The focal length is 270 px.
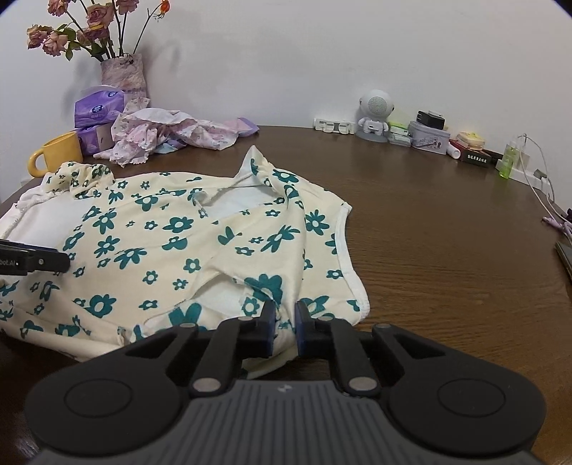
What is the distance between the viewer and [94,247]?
0.755 feet

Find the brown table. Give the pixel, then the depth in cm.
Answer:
[447, 233], 29.1 cm

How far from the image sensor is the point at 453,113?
23.14 inches

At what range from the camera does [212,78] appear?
60.9 centimetres

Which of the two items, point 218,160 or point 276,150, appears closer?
point 218,160

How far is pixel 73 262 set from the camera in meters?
0.21

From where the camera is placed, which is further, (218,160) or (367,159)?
(367,159)

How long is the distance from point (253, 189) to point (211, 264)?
0.16 m

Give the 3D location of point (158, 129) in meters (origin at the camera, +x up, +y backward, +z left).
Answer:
(0.228, -0.461, 0.258)

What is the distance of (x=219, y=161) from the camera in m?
0.44

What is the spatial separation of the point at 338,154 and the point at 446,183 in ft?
0.71

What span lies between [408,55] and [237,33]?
0.45 m

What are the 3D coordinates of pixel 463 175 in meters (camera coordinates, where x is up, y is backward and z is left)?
(0.149, -0.481, -0.390)

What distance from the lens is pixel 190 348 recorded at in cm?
7.7

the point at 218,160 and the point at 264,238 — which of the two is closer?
the point at 264,238

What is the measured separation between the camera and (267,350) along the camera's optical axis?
90 mm

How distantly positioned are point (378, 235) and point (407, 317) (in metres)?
0.11

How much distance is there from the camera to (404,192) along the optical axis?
37.5 centimetres
